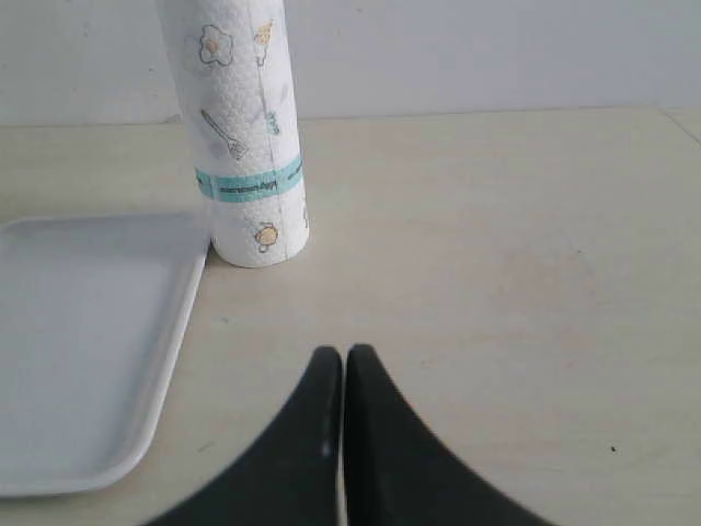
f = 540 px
### Facing the same way as the lens, would the roll be off to your left or right?
(1) left
(2) right
1

### Taking the gripper as zero, is the roll's sideways error toward the camera's right or left?
(1) left
(2) right
1

